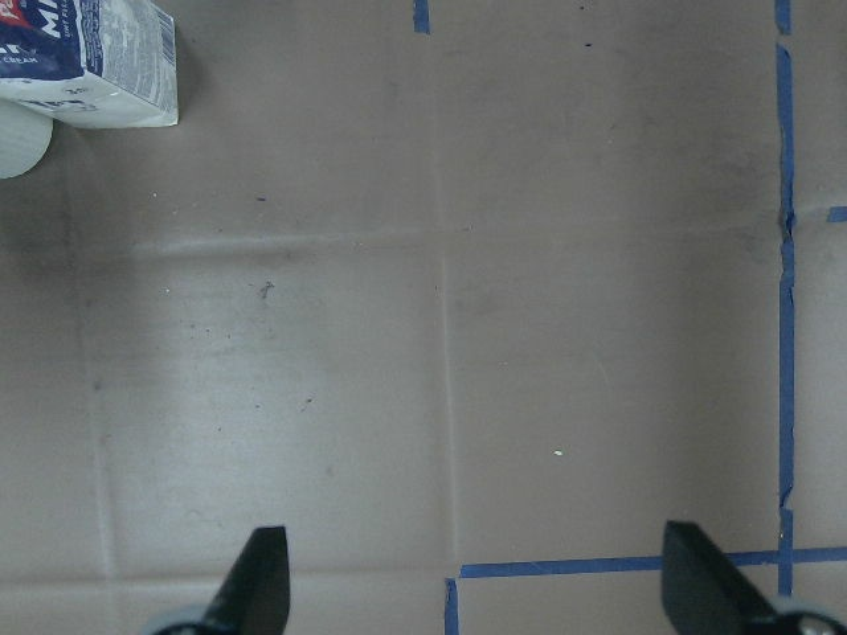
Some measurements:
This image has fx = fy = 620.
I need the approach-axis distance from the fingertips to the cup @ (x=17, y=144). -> About 24.8 centimeters
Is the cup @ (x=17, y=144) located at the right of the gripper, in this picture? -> Nope
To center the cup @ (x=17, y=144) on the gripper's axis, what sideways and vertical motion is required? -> 27.4 centimeters left, then 14.2 centimeters up
